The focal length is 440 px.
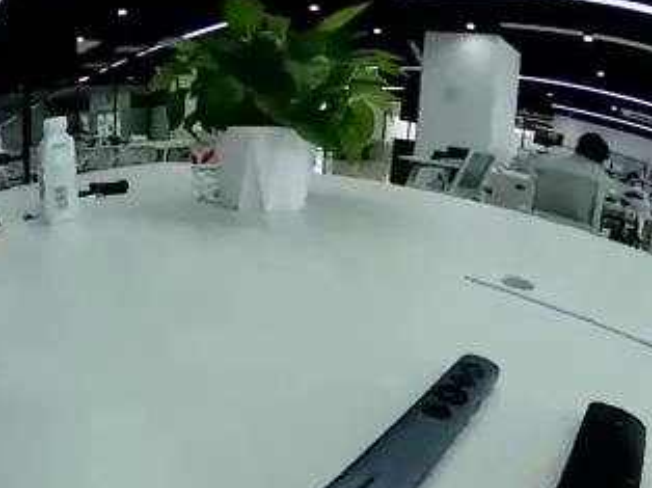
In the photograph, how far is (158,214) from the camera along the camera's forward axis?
631 mm

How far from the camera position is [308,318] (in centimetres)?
29.1

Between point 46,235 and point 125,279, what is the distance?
271mm

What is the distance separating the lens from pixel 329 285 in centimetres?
35.8

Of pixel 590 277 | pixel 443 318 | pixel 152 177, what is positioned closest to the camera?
pixel 443 318

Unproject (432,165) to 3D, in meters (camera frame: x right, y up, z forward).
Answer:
(0.832, 0.647, 3.361)

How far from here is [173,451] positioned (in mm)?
154

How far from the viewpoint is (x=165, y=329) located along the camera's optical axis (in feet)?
0.863

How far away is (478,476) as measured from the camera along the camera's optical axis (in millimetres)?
151

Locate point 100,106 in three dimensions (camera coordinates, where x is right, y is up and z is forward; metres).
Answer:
(-3.045, 2.088, 5.349)

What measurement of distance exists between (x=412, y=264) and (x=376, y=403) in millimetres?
250

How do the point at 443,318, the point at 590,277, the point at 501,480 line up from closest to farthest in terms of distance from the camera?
the point at 501,480, the point at 443,318, the point at 590,277

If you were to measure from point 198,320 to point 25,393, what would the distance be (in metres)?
0.124

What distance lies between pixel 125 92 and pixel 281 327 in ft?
20.730

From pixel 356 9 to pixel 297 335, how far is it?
0.537 metres

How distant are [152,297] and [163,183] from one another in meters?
0.749

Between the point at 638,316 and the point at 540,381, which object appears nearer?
the point at 540,381

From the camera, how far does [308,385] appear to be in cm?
21.1

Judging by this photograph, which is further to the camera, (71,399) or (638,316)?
(638,316)

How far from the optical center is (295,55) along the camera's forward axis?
1.929ft

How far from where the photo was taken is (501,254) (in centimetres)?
52.4

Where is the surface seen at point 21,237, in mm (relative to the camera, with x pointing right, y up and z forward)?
(-425, 35, 512)

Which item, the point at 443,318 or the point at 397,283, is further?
the point at 397,283
